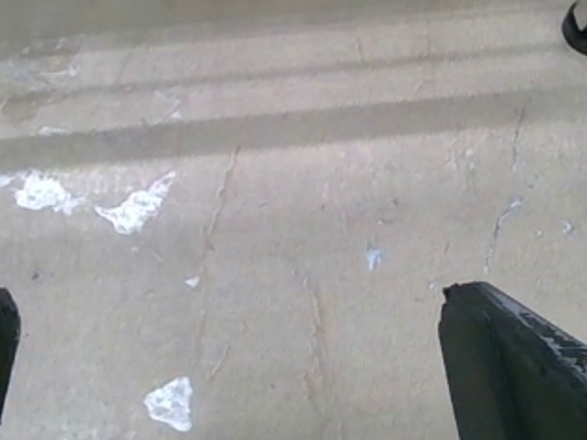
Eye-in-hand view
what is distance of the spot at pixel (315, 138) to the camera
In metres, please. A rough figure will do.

Roughly 0.30m from the viewpoint.

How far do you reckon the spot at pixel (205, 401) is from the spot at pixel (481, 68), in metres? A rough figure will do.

Estimated: 0.16m.

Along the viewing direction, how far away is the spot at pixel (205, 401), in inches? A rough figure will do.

Estimated at 11in.

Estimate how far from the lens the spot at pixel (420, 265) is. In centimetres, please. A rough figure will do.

Maybe 28cm.

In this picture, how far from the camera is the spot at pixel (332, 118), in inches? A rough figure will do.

It's 12in away.

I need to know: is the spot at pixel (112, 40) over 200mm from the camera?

yes

